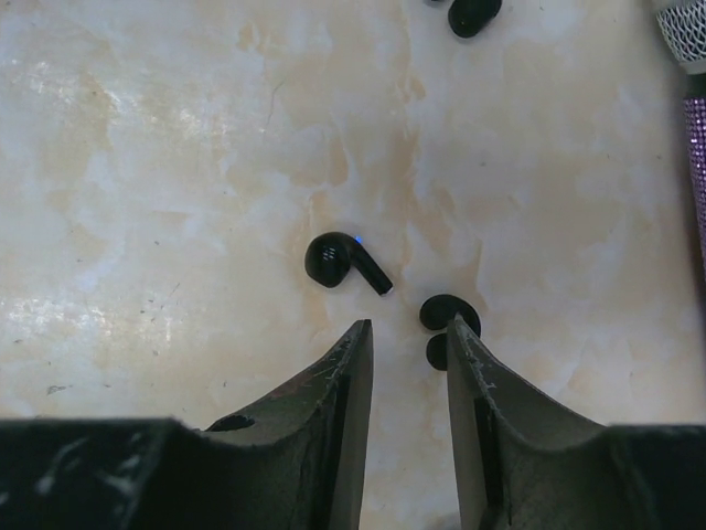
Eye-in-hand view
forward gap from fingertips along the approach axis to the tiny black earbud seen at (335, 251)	22 mm
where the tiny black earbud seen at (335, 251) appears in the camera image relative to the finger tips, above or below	above
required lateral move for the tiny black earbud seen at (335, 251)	left
